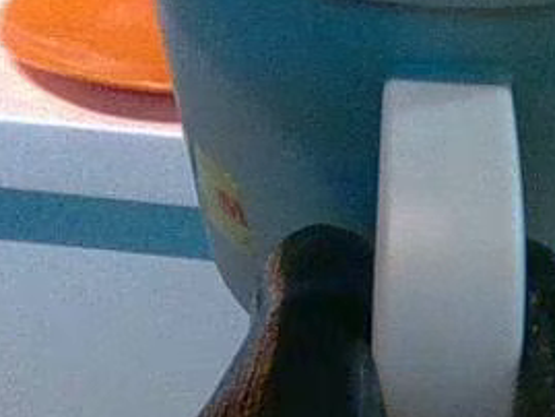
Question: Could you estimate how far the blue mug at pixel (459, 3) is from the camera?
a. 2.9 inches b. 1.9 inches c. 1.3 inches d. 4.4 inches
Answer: a

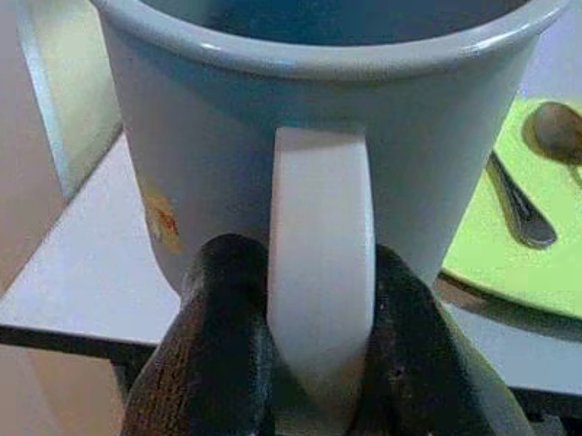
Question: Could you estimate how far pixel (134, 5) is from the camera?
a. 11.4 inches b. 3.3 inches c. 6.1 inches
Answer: b

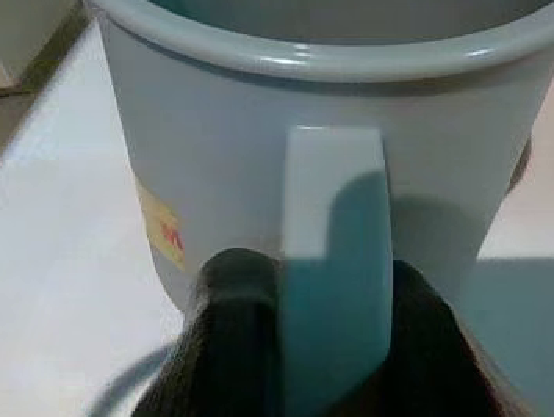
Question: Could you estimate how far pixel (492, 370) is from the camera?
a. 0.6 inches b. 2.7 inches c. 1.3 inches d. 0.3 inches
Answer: b

